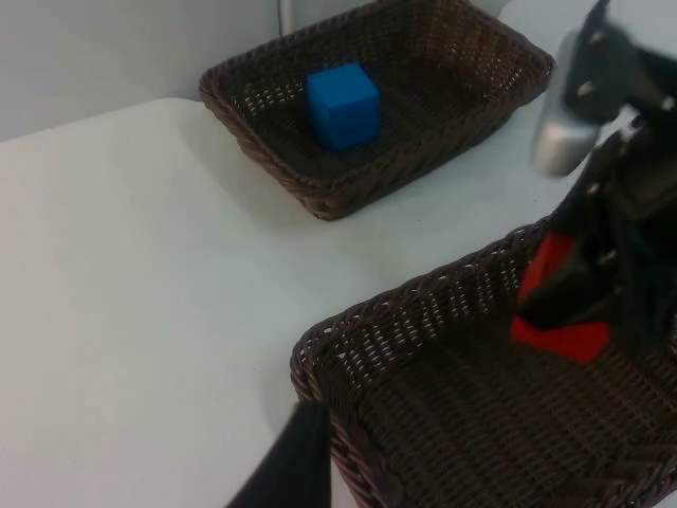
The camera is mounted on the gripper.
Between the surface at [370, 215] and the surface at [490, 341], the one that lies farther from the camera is the surface at [370, 215].
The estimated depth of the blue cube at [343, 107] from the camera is 56 cm.
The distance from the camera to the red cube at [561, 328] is 37 cm.
